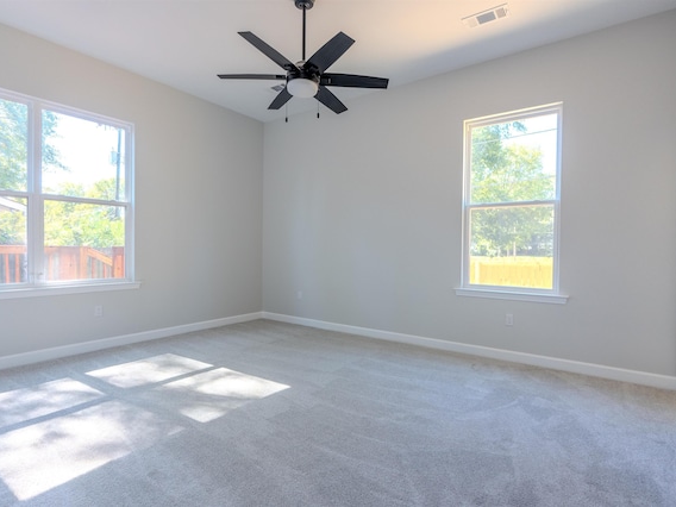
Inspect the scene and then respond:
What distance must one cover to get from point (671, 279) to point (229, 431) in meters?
3.68

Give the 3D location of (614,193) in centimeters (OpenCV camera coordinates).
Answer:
(245, -53, 339)

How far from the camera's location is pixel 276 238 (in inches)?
229

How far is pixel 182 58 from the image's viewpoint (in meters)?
3.85

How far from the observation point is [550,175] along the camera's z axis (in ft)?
12.2

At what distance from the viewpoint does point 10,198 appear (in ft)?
11.0

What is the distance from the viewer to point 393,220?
4.63m

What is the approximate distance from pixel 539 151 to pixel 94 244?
4.83m

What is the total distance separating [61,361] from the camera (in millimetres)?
3539

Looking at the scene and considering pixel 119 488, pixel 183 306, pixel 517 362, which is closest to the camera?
pixel 119 488

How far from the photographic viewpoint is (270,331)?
499 cm

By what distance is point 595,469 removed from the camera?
6.61ft

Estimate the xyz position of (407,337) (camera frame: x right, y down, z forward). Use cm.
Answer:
(83, 101, 451)

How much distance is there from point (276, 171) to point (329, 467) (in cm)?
462

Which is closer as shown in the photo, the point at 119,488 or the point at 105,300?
the point at 119,488

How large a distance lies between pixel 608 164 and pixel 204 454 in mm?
3940

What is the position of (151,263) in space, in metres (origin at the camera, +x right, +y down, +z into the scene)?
(-2.31, 0.13, 4.47)

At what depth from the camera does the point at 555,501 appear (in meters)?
1.74

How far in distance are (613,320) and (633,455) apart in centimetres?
157

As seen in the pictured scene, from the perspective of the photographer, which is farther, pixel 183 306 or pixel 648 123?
pixel 183 306

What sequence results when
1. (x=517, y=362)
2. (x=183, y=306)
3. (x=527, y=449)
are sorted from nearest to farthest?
(x=527, y=449) < (x=517, y=362) < (x=183, y=306)

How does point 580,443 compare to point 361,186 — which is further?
point 361,186

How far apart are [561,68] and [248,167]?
13.5 ft
